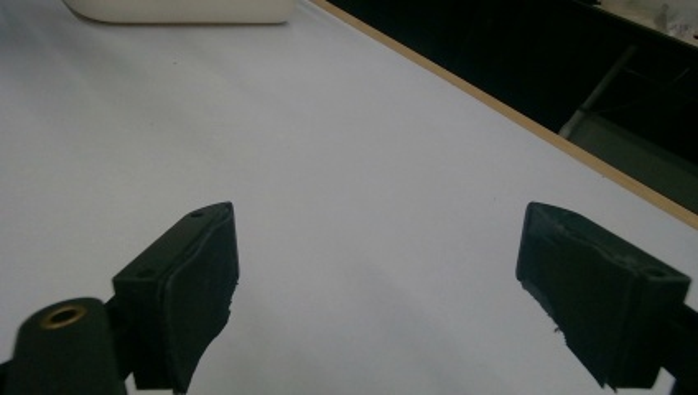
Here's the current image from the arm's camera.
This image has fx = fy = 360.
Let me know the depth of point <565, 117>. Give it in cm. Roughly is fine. Looks like 151 centimeters.
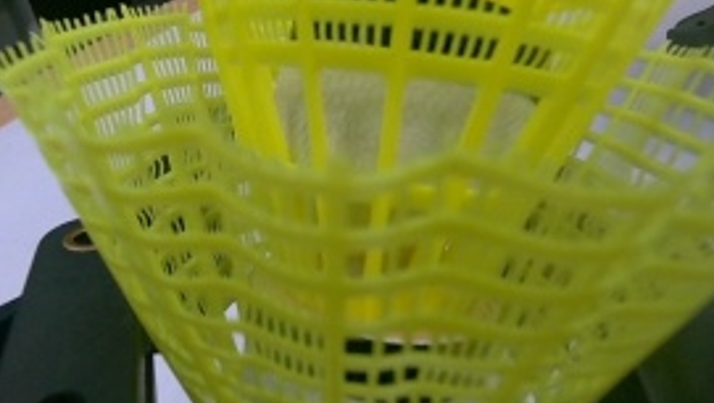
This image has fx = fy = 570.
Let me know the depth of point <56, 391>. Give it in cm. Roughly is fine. Looks like 6 centimeters.
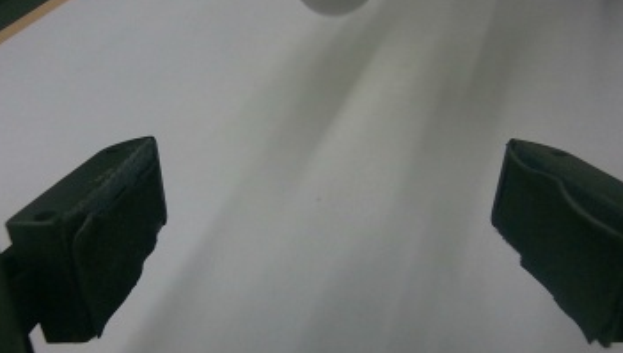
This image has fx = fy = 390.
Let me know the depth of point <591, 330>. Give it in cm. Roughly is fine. Looks like 7 centimeters.
